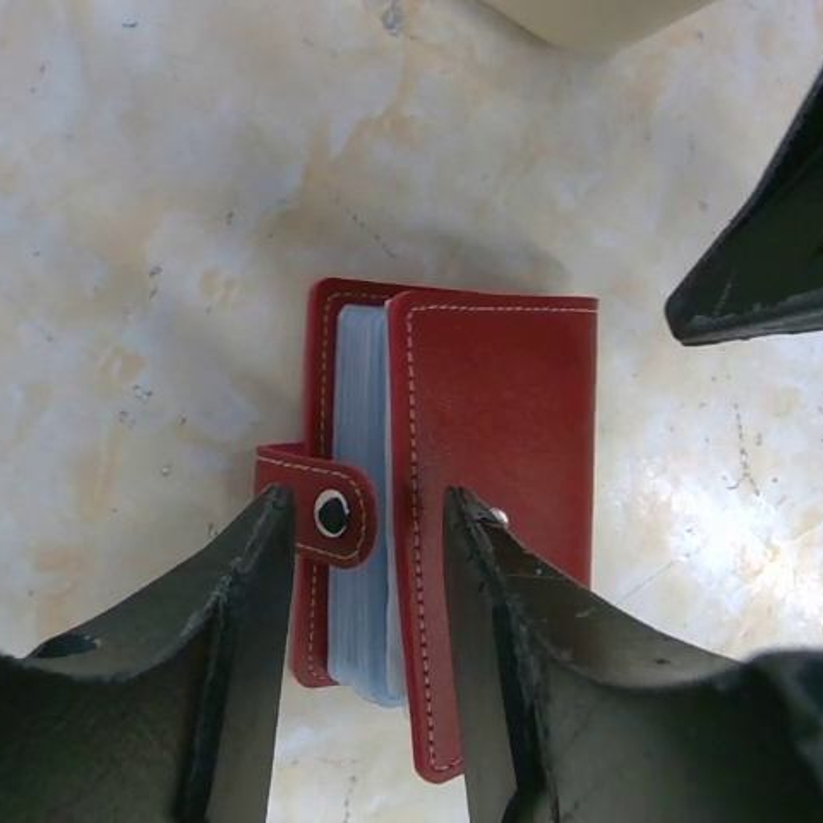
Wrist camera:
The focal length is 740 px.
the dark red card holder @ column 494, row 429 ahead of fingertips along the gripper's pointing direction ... 22 mm
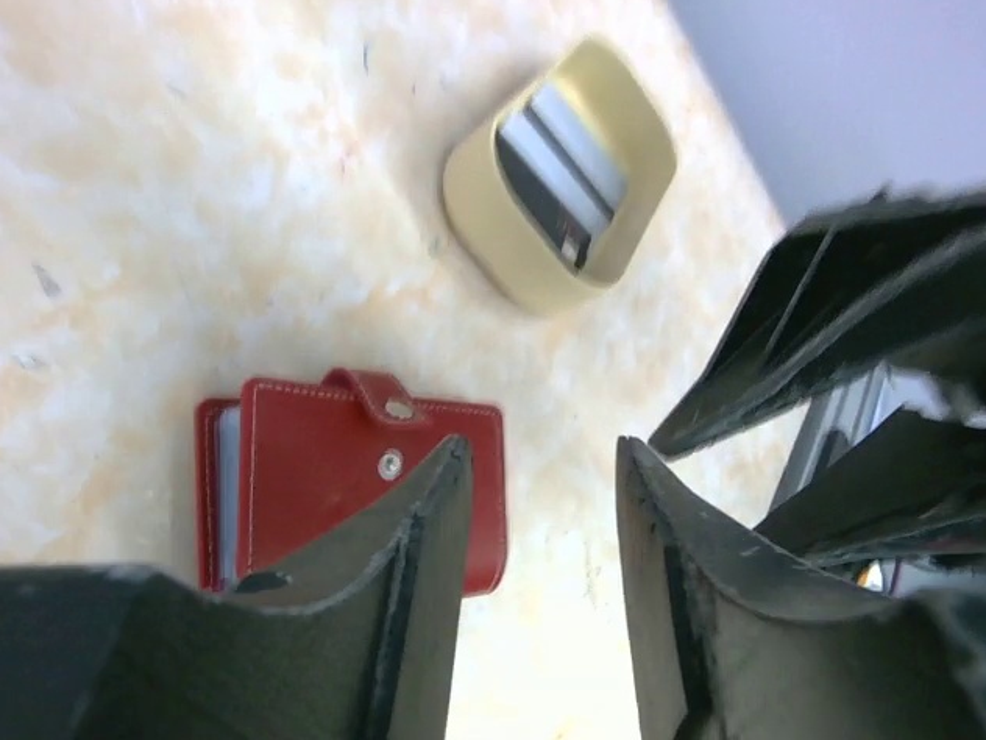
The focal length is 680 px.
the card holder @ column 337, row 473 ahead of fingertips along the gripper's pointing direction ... 32 mm
